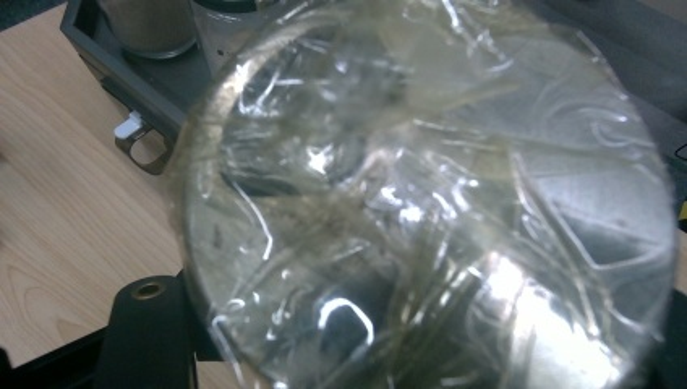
From the lens, point (106, 211) is about 335 mm away.
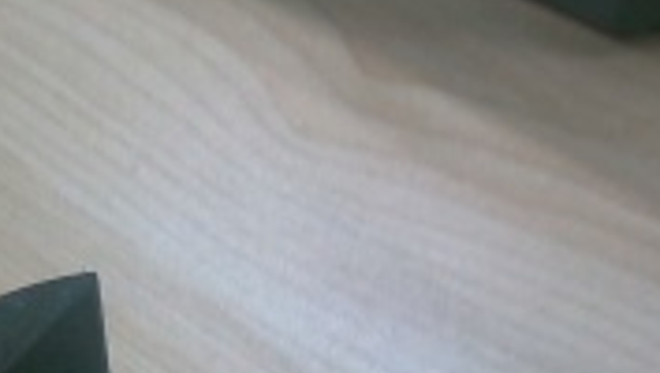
From the lens, point (557, 169) is about 189 mm away.
